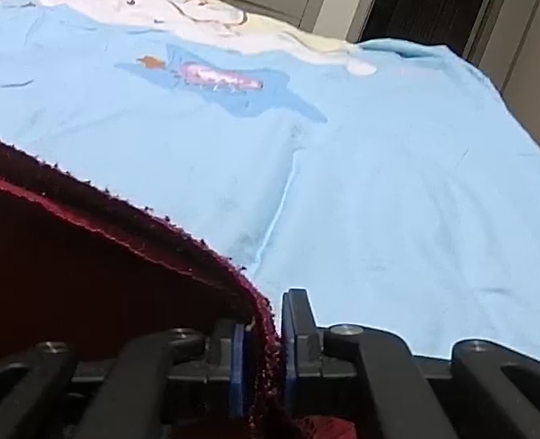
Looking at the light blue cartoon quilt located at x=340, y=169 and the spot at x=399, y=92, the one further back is the spot at x=399, y=92.
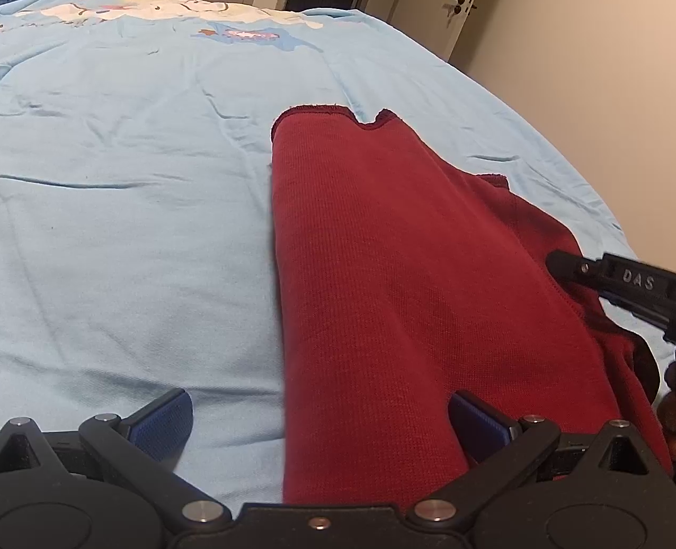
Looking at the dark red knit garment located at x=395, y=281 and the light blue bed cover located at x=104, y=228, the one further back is the light blue bed cover.
